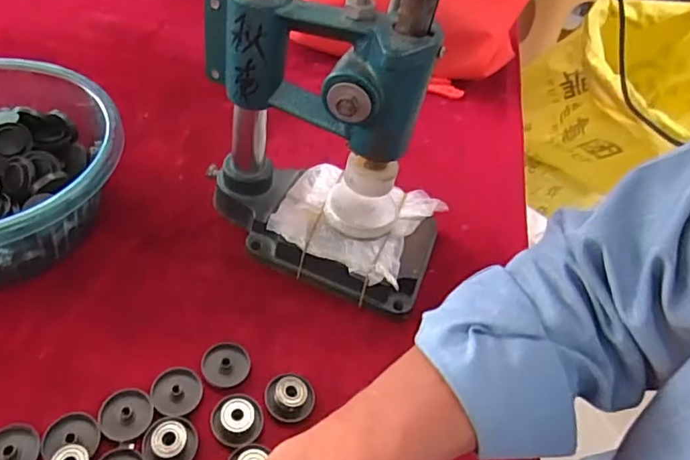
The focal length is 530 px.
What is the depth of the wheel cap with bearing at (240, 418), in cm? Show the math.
Edge pixels: (236, 394), (236, 449)
Actual size ≈ 3.5 cm
Apparent size = 449 − 394 = 55 px
Distance from the camera = focal length × actual size / apparent size = 530 × 3.5 / 55 = 33.7 cm
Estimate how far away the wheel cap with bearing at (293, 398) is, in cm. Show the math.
Edge pixels: (289, 373), (289, 424)
Actual size ≈ 3.5 cm
Apparent size = 424 − 373 = 51 px
Distance from the camera = focal length × actual size / apparent size = 530 × 3.5 / 51 = 36.4 cm
